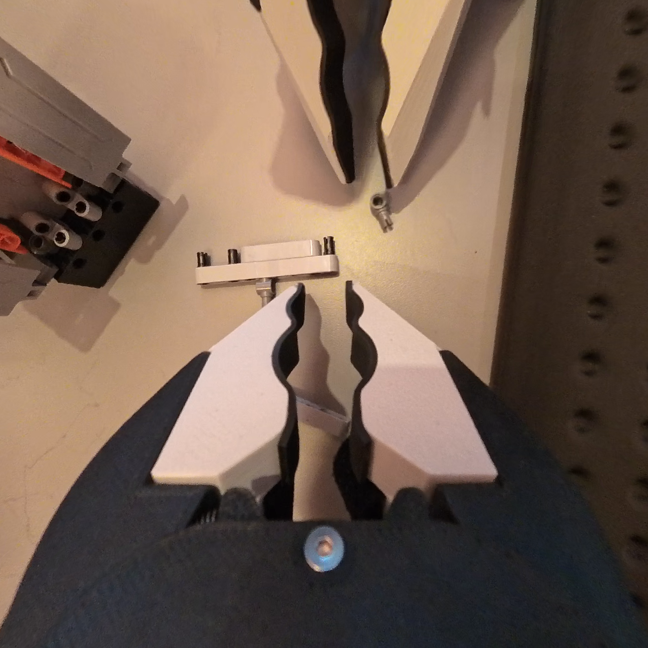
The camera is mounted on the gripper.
the dark perforated mat at (613, 310)–pixel (192, 233) distance = 18.9 cm
pixel (622, 194)–pixel (385, 341) distance = 11.4 cm
pixel (137, 597)–pixel (397, 124) distance = 13.8 cm
pixel (537, 316)–pixel (46, 412) distance = 24.7 cm
pixel (537, 316) vs pixel (385, 341) nearer camera = Pixel (385, 341)
